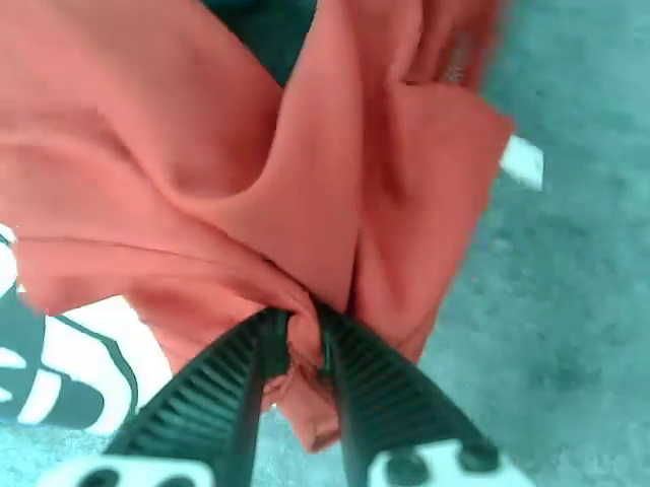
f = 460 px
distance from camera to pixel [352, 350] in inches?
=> 4.4
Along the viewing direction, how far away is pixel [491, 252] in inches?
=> 8.9
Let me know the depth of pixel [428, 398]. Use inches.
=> 3.7
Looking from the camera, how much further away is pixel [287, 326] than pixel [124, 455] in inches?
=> 1.9
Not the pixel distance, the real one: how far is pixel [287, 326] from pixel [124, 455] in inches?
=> 2.2
